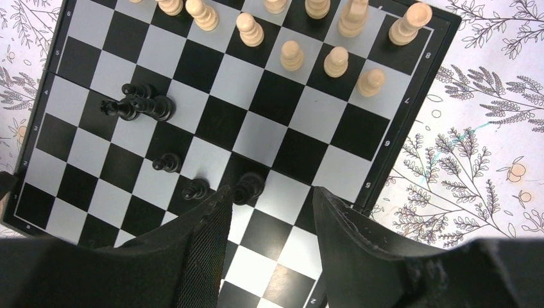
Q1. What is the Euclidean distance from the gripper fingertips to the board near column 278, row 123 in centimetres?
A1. 6.6 centimeters from the fingertips.

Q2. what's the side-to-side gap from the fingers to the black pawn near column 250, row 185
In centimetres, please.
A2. Just about 1.7 centimeters to the left.

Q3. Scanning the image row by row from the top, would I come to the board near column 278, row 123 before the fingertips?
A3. Yes.

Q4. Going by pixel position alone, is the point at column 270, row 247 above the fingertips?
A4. No.

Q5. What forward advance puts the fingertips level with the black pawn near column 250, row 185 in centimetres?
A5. Looks like 3.1 centimeters.

